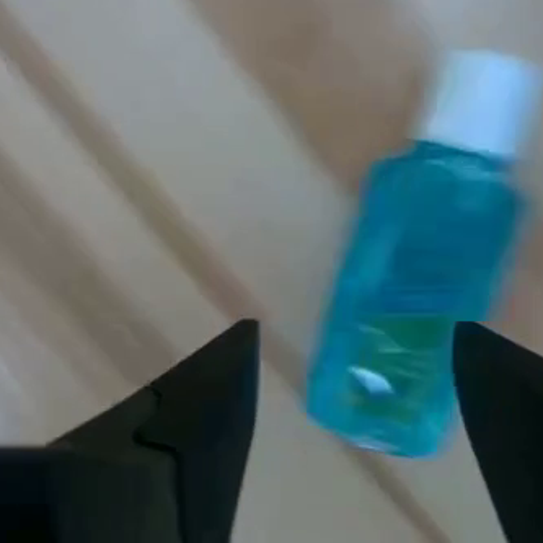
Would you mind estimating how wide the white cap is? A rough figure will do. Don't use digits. one inch
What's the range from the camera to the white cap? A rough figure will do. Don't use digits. five inches
